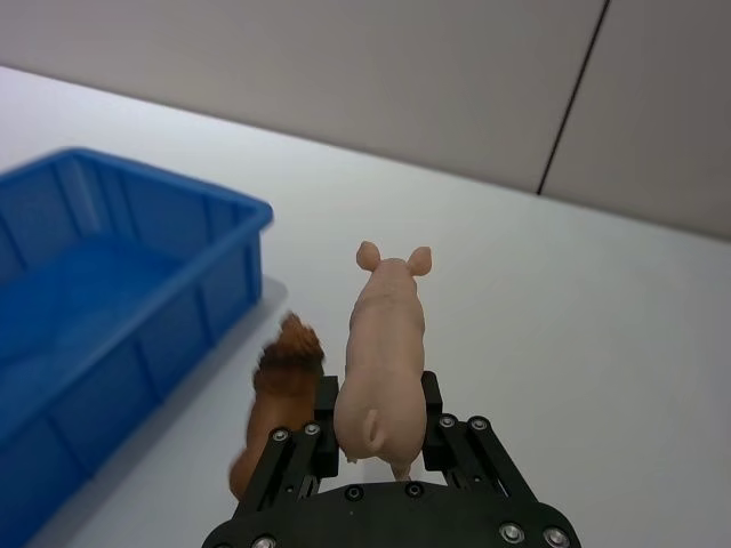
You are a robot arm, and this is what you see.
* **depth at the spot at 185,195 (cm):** 30.9
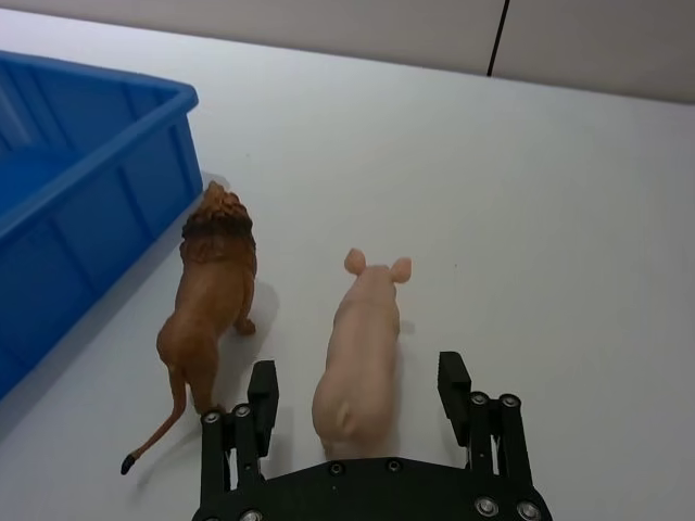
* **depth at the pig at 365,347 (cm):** 16.4
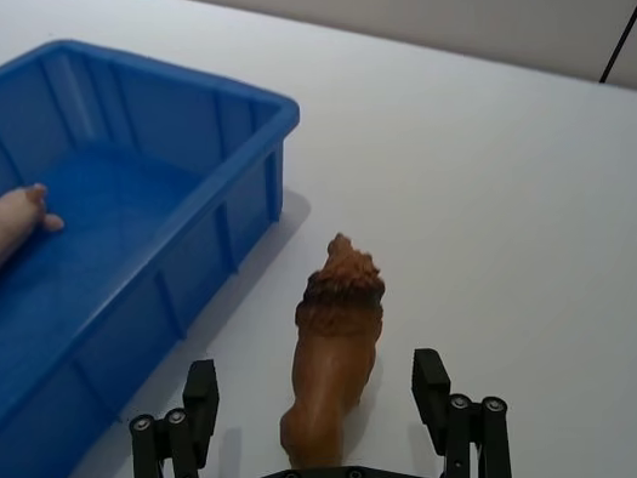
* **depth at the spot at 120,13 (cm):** 50.9
